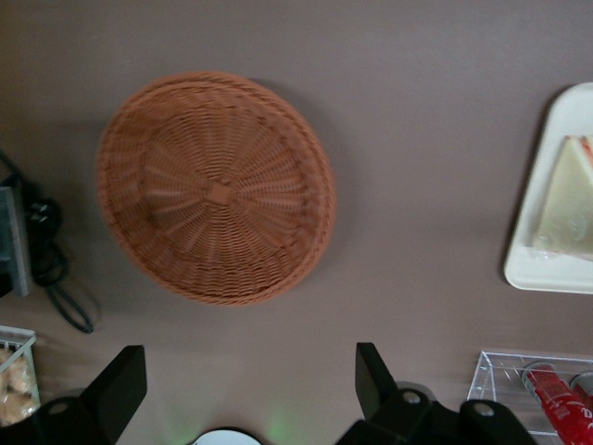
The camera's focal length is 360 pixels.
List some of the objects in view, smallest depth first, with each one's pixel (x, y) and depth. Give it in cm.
- packaged bread: [565, 224]; 44.7 cm
- brown wicker basket: [213, 184]; 46.1 cm
- red soda can: [573, 421]; 47.7 cm
- white tray: [526, 267]; 49.0 cm
- clear plastic bin: [497, 377]; 57.1 cm
- packaged bread: [20, 379]; 59.2 cm

